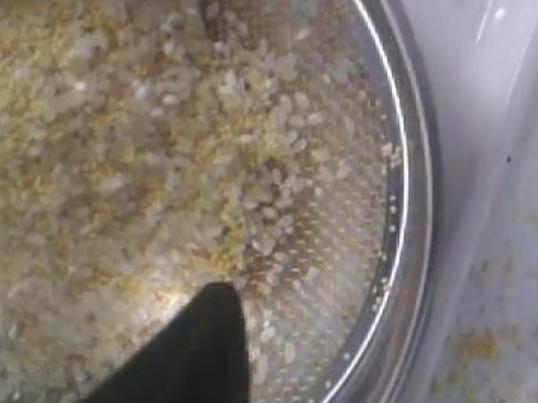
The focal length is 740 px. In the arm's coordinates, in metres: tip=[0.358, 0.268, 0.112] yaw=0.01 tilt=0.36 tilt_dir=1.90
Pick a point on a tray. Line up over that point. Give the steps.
Tray: at (532, 23)
Going straight down, the gripper lands at: (406, 284)
Error right in the picture: about 0.035 m
Error up in the picture: about 0.076 m
Picture right, in the arm's axes = (cos(yaw), sin(yaw)) = (cos(0.01), sin(0.01)) = (1.000, 0.010)
Picture up, in the arm's axes = (-sin(yaw), cos(yaw)) = (-0.010, 1.000)
Move = error right * picture right + error up * picture up = 0.035 * (1.000, 0.010) + 0.076 * (-0.010, 1.000) = (0.034, 0.076) m
New position = tip + move = (0.358, 0.268) + (0.034, 0.076) = (0.392, 0.344) m
Distance to move = sqrt(0.034^2 + 0.076^2) = 0.083 m
Lined up to begin with (within 0.02 m)? 0.083 >= 0.02, so no
